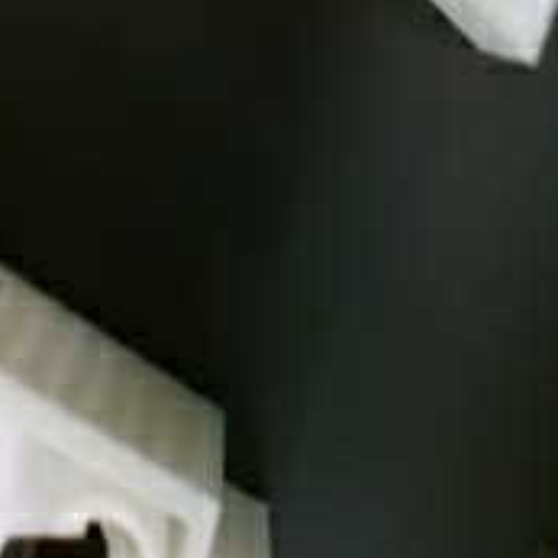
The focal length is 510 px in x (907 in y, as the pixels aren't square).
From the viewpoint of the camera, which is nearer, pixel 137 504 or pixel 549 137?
pixel 137 504

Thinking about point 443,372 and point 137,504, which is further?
point 443,372

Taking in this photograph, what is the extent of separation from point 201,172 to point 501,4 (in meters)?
0.084

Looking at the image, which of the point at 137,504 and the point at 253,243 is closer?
the point at 137,504

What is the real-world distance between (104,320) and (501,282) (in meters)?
0.128

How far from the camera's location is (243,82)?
5.89 inches

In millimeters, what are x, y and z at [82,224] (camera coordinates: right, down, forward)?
(-59, -9, 154)

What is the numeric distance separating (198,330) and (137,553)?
4.2cm

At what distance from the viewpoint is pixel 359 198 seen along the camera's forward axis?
15.9cm

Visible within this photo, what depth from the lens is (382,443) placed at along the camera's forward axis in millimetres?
175

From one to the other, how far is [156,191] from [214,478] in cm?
5.1

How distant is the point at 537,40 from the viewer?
0.401 ft

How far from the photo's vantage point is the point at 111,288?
0.157m

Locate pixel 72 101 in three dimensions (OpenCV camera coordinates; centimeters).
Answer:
(-5.9, -2.8, 14.7)

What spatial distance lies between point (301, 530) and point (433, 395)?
5.3 centimetres

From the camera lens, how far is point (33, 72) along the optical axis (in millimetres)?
145

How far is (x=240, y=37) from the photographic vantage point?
0.484 ft

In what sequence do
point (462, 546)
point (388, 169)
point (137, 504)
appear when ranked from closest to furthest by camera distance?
point (137, 504) → point (388, 169) → point (462, 546)

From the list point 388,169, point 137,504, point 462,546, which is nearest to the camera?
point 137,504

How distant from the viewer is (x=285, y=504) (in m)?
0.176

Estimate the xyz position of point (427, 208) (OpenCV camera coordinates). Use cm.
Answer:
(4.7, -1.3, 16.1)

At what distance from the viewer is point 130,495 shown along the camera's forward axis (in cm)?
13.6

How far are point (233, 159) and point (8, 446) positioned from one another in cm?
8.8
